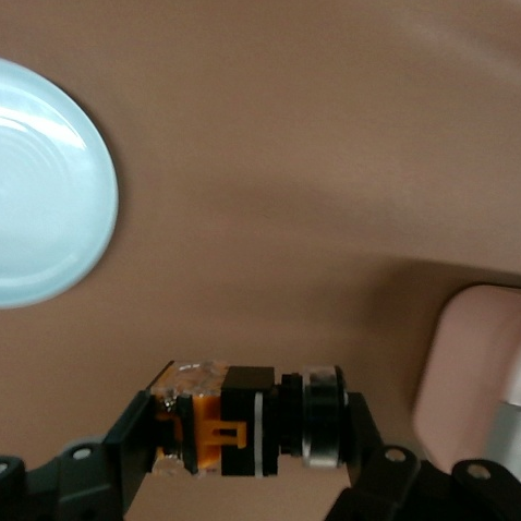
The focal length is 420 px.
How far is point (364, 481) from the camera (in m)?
0.10
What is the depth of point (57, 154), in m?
0.33
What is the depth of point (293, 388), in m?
0.14
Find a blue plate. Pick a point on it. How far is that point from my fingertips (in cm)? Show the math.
Where the fingertips would meet: at (249, 423), depth ≈ 16.4 cm
Blue plate: at (22, 185), depth ≈ 32.9 cm
Forward = object depth - fingertip depth = 32.9 - 16.4 = 16.5 cm
Right of the fingertips ≈ -18.9 cm
Down from the fingertips ≈ -12.4 cm
Distance = √(forward² + right² + down²) = √(16.5² + (-18.9)² + (-12.4)²) = 28.0 cm
